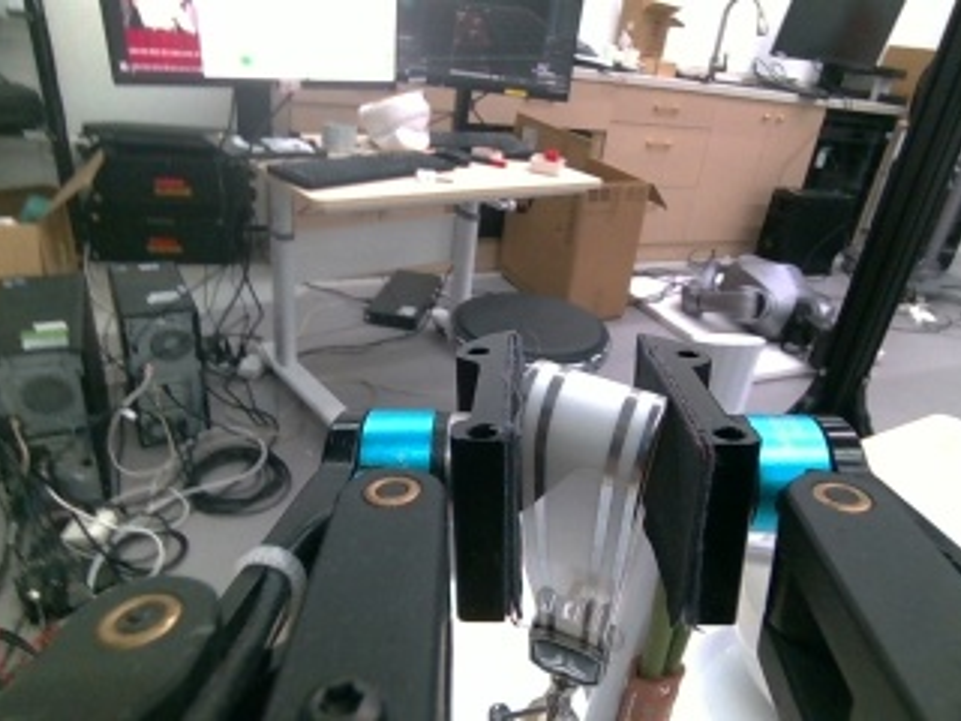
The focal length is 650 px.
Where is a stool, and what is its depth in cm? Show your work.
Location: (560, 328)
Opposite edges: (456, 312), (606, 341)
Apparent size = √((606 − 456)² + (341 − 312)²) = 153 px
True size ≈ 30.3 cm
Distance from the camera = focal length × true size / apparent size = 650 × 30.3 / 153 = 128.7 cm
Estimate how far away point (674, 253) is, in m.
3.31
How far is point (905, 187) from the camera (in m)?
1.29
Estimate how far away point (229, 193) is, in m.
2.45
